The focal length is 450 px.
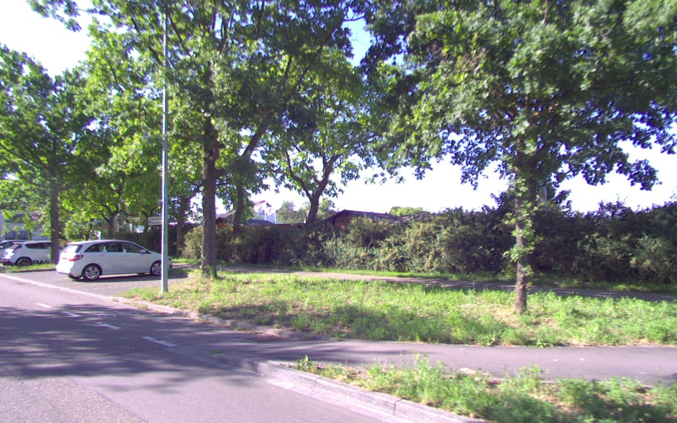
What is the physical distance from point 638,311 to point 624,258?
592 centimetres

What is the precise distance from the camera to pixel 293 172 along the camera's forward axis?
75.4 feet

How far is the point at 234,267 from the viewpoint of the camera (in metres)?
23.0

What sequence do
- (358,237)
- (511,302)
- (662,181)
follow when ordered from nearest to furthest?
1. (511,302)
2. (662,181)
3. (358,237)

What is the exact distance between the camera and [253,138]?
45.3 ft

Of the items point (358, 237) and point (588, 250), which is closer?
point (588, 250)

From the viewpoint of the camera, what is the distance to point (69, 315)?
30.6 ft

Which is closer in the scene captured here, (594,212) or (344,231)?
(594,212)

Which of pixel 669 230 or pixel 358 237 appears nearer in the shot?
pixel 669 230

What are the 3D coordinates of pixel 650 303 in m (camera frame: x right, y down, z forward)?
(6.46, 1.84, 9.01)

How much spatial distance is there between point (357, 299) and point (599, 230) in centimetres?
839

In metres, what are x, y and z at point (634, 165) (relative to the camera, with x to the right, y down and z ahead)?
(10.41, -1.57, 15.49)

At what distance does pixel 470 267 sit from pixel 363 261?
4820mm

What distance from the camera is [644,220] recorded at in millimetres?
13225

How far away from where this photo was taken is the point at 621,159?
15281 mm

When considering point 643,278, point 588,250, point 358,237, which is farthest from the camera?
point 358,237

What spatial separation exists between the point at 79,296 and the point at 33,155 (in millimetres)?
13587

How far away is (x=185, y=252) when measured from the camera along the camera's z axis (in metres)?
30.2

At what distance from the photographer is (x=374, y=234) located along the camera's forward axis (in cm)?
1919

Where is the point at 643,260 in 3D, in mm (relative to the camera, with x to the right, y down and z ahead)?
(8476, 1316, 12160)

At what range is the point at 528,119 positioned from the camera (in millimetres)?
6864

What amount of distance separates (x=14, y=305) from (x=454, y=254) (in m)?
13.3

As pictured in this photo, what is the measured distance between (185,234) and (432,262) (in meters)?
20.2
